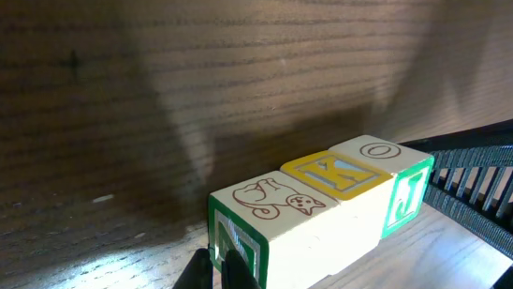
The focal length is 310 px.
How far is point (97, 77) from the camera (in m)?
0.072
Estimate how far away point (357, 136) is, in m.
0.142
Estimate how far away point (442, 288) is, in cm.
34.2
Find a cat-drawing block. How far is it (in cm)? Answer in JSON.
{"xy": [272, 219], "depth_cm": 8.8}
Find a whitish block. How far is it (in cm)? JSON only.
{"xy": [403, 161], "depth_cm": 11.7}
